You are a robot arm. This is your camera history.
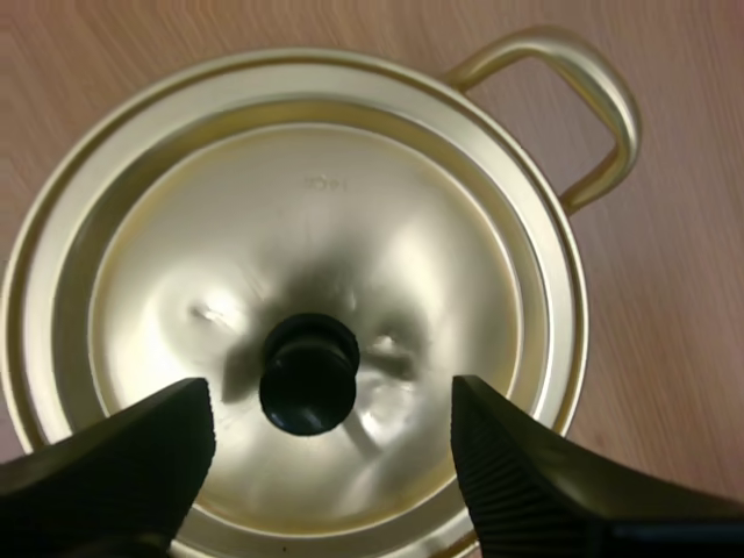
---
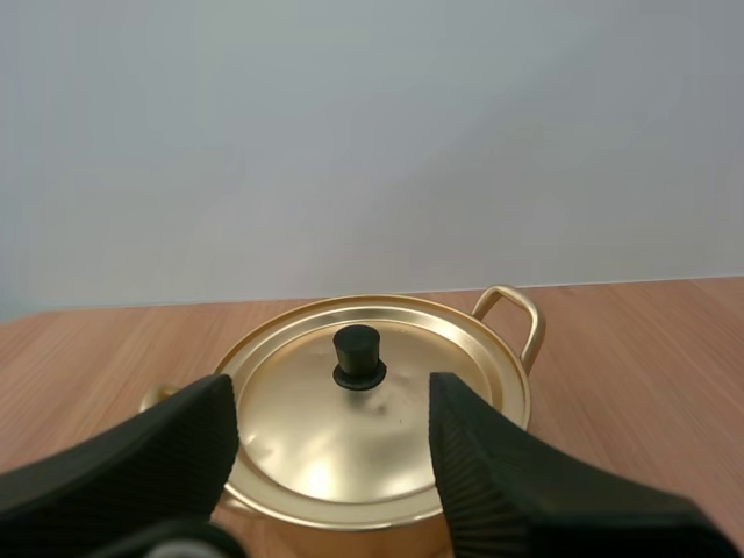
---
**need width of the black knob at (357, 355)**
0.8 inches

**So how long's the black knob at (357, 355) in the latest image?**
around 1.3 inches

